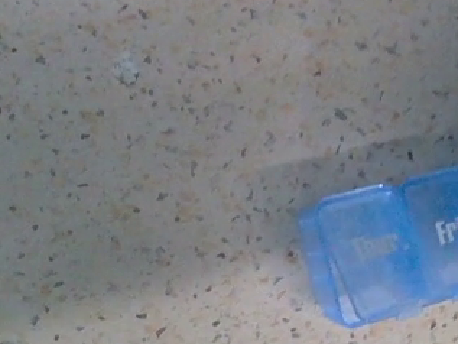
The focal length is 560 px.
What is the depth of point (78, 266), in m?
0.171
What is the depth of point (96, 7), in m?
0.176
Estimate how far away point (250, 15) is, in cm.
18.8
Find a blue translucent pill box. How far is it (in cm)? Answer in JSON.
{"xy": [387, 250], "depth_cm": 17.2}
